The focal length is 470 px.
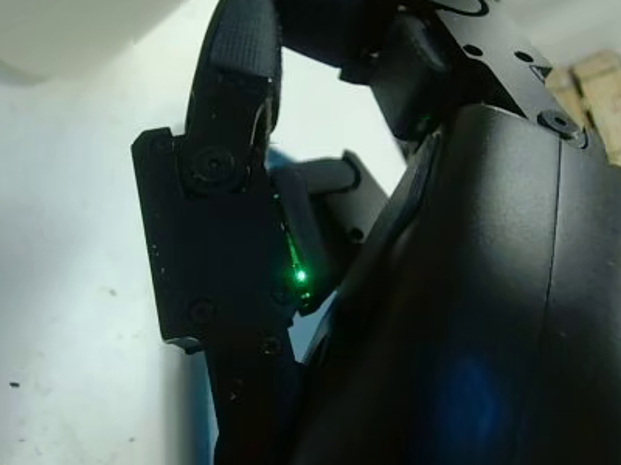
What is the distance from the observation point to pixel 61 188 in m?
0.171

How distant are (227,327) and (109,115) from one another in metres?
0.159

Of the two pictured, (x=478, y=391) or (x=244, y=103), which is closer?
(x=478, y=391)

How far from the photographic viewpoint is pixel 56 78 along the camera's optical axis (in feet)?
0.600

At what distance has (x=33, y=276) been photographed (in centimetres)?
15.5

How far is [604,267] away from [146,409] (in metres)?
0.160

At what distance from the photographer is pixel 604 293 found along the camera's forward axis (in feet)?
0.199

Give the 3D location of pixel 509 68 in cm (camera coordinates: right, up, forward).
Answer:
(3.9, 3.2, 9.0)

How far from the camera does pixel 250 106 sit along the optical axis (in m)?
0.079

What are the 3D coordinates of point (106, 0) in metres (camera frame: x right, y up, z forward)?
(-0.074, 0.084, 0.167)

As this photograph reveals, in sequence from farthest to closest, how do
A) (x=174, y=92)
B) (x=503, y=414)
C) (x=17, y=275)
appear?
(x=174, y=92) → (x=17, y=275) → (x=503, y=414)

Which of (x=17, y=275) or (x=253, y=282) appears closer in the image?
(x=253, y=282)

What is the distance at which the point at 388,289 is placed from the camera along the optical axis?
63mm

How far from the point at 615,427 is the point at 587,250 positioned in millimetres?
22

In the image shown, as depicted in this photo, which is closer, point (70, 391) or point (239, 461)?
point (239, 461)

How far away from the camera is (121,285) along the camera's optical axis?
179mm

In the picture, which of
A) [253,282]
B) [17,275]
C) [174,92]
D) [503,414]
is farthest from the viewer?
[174,92]

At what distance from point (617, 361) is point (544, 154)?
31 millimetres

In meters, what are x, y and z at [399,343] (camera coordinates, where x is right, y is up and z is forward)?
(0.011, -0.013, 0.057)

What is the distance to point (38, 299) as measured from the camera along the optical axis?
154 millimetres

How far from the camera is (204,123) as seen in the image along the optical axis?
0.251 ft

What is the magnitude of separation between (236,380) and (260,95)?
46 millimetres

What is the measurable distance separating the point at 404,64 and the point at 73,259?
0.132 m
